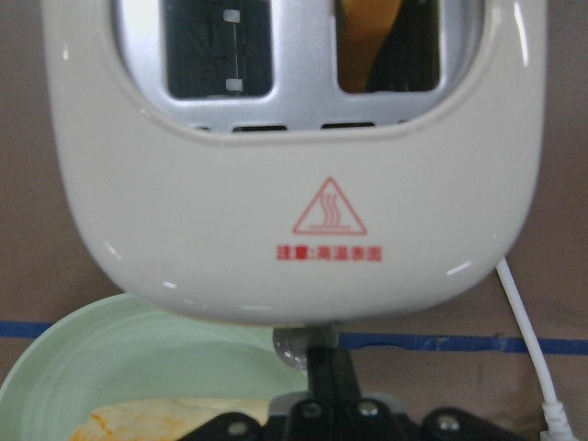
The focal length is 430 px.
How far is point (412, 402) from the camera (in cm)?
26.7
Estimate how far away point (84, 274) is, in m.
0.257
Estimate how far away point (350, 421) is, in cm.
10.9
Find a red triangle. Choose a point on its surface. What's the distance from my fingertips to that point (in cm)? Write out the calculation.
Where the fingertips would meet: at (327, 374), depth ≈ 16.0 cm
Red triangle: at (329, 215), depth ≈ 10.3 cm
Ahead = object depth − fingertip depth = 10.3 − 16.0 = -5.7 cm
Right of the fingertips ≈ -0.4 cm
Down from the fingertips ≈ -5.9 cm
Distance = √(ahead² + right² + down²) = √((-5.7)² + (-0.4)² + (-5.9)²) = 8.2 cm
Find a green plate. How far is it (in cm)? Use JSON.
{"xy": [121, 349], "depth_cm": 25.3}
